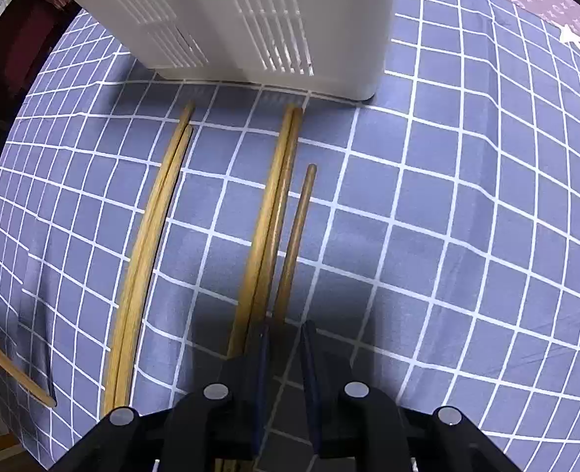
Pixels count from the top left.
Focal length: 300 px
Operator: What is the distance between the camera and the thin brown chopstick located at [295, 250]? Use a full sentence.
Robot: The camera is separated from the thin brown chopstick located at [295, 250] by 13.3 centimeters.
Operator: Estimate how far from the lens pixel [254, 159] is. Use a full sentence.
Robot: The estimated depth of pixel [254, 159] from the camera is 14.3 centimeters.
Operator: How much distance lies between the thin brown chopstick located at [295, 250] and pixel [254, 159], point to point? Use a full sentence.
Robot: Going straight from the thin brown chopstick located at [295, 250] to pixel [254, 159] covers 4.8 centimeters.
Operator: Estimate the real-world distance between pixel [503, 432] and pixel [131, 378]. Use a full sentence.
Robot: A string stretched from pixel [503, 432] to pixel [131, 378] would measure 20.3 centimeters.
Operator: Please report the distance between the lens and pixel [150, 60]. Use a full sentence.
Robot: By my estimate, pixel [150, 60] is 13.8 centimeters from the camera.
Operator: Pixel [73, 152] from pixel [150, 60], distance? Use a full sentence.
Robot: As the crow flies, pixel [73, 152] to pixel [150, 60] is 9.0 centimeters.
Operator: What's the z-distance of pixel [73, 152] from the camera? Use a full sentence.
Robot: The estimated depth of pixel [73, 152] from the camera is 17.0 centimeters.
